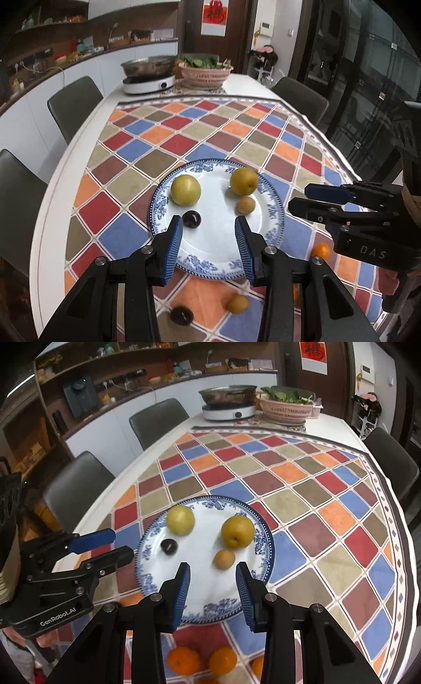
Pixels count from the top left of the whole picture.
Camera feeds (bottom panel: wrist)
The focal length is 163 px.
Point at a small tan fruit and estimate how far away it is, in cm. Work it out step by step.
Pixel: (223, 558)
Opposite edges: (219, 569), (228, 550)
Size in the image = √((228 − 219)² + (569 − 550)²) = 21 px
Physical size ≈ 2.9 cm
Depth = focal length × physical size / size in the image = 163 × 2.9 / 21 = 22.5 cm
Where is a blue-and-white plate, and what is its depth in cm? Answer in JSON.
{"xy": [263, 542], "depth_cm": 22.7}
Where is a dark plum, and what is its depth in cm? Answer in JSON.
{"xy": [169, 546], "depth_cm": 23.8}
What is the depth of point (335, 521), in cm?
23.6
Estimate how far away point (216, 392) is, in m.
0.498
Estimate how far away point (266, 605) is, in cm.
7.4
